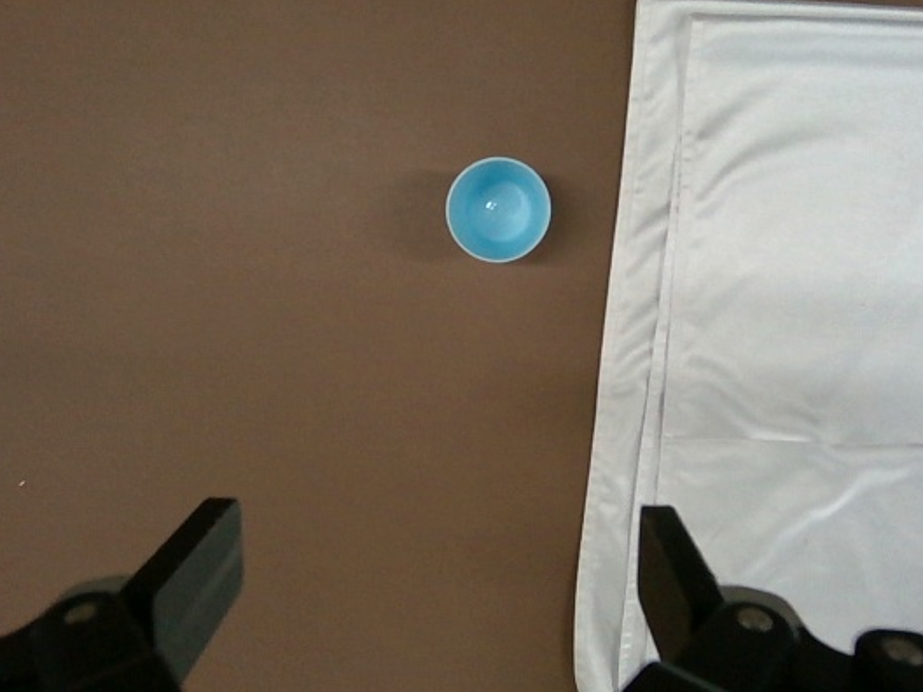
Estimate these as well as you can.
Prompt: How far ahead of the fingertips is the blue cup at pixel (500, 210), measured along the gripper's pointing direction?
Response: 41.7 centimetres

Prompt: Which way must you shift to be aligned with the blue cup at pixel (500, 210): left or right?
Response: right

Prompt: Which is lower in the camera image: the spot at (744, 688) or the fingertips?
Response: the spot at (744, 688)

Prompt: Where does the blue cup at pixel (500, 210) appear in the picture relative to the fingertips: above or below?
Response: above

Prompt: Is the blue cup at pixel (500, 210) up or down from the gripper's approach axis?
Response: up

